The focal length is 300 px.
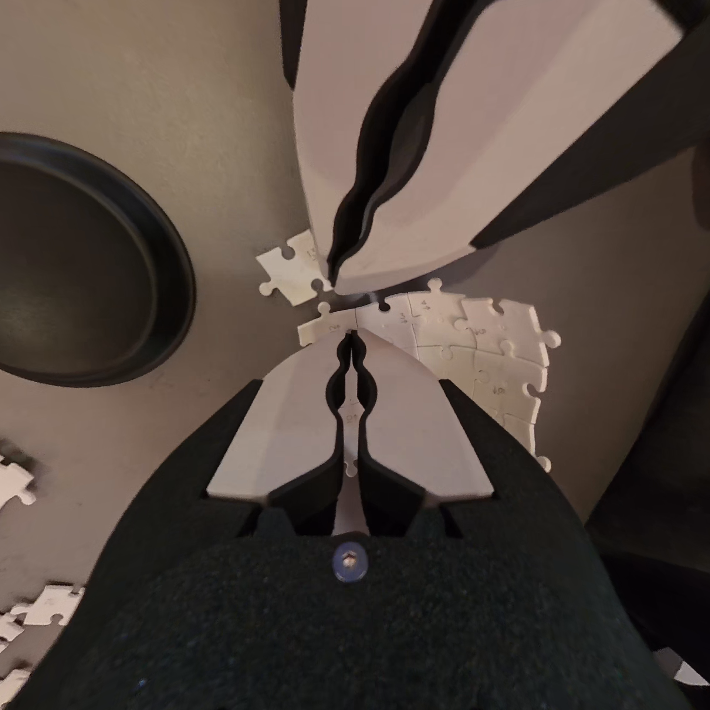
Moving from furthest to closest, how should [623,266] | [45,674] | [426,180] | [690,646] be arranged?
[690,646] → [623,266] → [426,180] → [45,674]

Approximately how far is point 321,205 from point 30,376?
134 mm

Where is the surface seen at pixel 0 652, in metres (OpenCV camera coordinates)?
(-0.190, 0.159, 0.159)

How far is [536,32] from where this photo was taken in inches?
1.85

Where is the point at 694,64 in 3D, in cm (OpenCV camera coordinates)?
(4.7, -4.0, 4.1)

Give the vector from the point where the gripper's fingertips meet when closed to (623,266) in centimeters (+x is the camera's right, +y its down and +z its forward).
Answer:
(15.6, -4.1, 2.8)

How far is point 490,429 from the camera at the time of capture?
7.8cm

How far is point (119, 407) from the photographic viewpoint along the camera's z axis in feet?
0.445

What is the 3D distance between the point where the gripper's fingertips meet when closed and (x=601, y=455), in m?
0.221

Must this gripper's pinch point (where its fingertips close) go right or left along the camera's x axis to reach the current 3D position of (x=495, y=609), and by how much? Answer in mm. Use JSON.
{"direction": "right", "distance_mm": 22}

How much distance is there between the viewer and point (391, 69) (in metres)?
0.060

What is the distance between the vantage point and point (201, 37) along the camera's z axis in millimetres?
101

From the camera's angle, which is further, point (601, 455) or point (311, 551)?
point (601, 455)

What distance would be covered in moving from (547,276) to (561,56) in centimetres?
13.7

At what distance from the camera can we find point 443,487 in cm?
6.4

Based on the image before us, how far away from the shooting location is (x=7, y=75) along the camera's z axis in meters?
0.094

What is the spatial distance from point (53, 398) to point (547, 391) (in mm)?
261

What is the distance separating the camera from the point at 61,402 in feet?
0.424

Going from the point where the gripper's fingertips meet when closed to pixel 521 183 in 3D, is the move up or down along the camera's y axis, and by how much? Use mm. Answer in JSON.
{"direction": "up", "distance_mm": 24}

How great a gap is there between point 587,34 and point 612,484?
29.9 cm

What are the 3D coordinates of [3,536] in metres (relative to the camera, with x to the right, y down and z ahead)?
(-0.168, 0.087, 0.142)

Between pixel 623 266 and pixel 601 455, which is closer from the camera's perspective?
pixel 623 266

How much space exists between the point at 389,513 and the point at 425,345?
8.6 cm

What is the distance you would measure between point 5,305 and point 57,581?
0.151m

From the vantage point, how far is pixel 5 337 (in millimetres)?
105

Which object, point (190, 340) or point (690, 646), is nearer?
point (190, 340)

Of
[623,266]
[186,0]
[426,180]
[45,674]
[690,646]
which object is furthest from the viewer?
[690,646]
